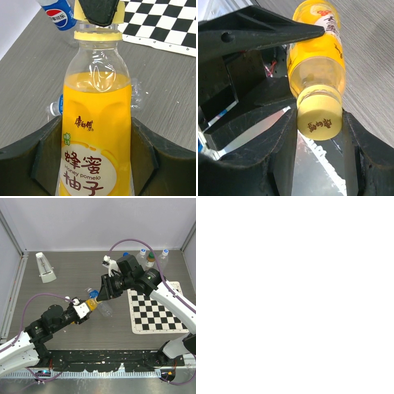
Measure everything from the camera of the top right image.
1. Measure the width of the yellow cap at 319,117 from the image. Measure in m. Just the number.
0.027
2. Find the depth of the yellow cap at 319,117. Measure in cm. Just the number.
13.6
